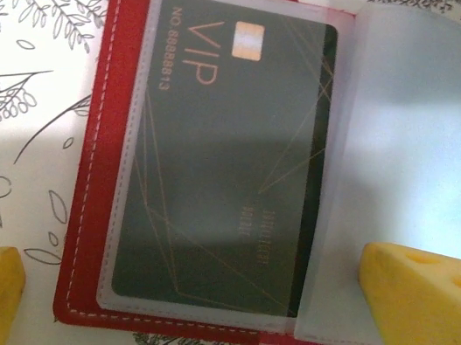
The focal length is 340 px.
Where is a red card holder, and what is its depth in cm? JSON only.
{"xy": [75, 306], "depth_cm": 9.3}
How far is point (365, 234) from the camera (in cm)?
9.7
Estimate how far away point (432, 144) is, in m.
0.10
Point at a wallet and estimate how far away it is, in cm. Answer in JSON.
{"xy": [208, 135], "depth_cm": 10.2}
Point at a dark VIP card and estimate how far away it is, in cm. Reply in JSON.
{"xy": [223, 191], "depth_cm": 10.0}
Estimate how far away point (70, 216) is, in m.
0.10
